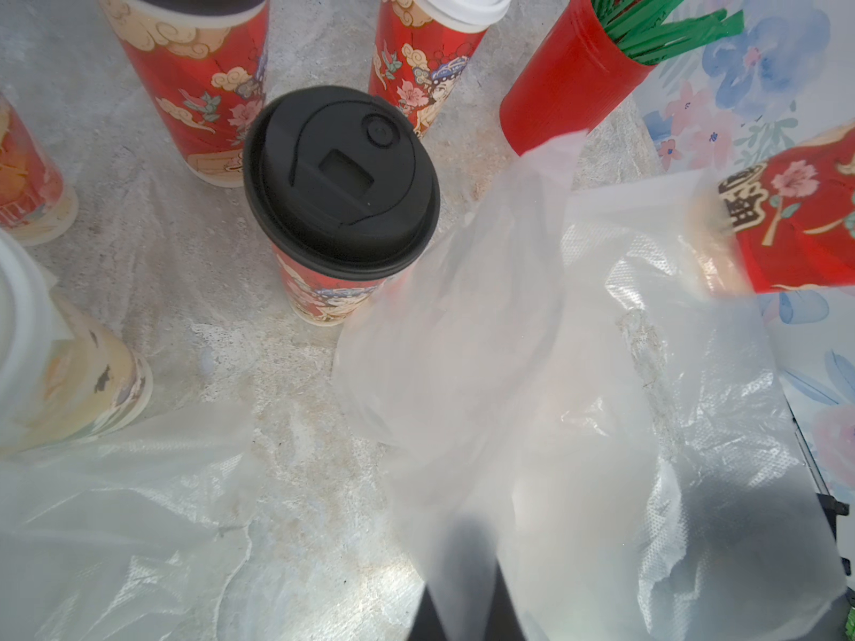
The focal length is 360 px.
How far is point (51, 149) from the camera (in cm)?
25.2
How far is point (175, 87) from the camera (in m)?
0.200
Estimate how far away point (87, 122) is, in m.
0.264
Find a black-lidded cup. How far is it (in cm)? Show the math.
Pixel: (341, 183)
Edges: (263, 229), (429, 159)
Span in pixels = √((429 − 263)² + (229 − 159)²) = 180 px
True span ≈ 8.0 cm
Distance from the camera = focal length × true span ÷ span in pixels = 360 × 8.0 ÷ 180 = 16.0 cm
